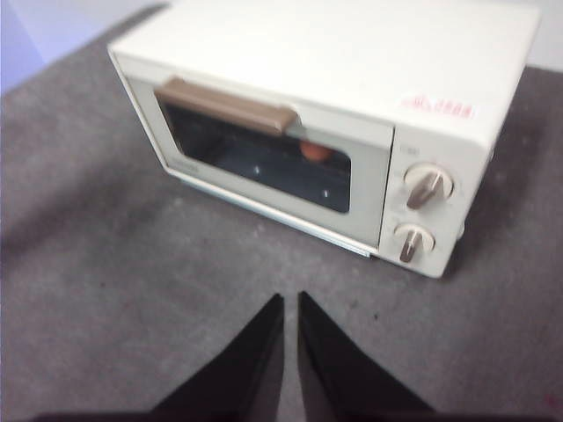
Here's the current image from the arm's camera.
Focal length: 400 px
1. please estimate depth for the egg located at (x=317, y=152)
Somewhere near 0.365m.
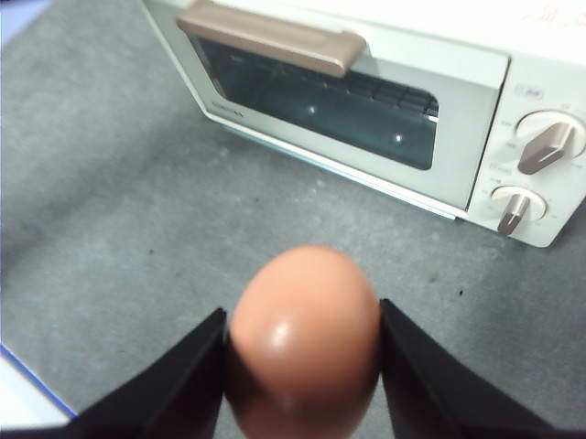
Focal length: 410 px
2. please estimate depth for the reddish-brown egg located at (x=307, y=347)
Somewhere near 0.093m.
